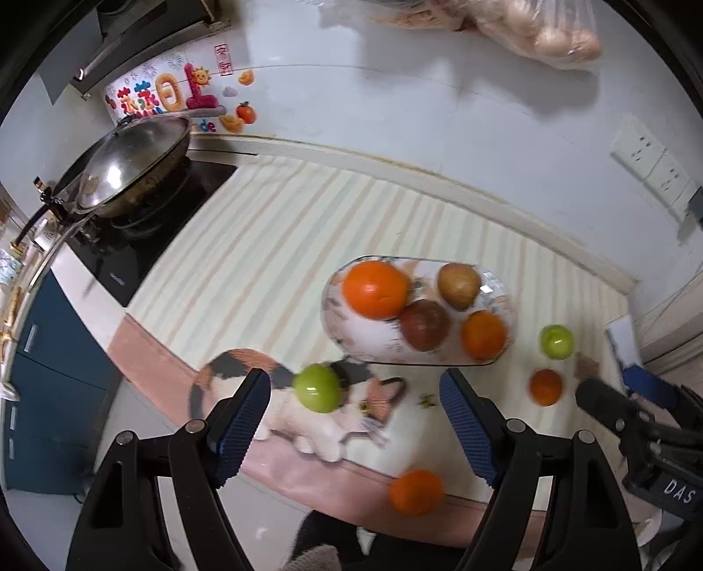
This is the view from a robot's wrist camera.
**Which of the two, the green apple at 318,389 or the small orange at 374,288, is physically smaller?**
the green apple

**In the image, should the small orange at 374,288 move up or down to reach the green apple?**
down

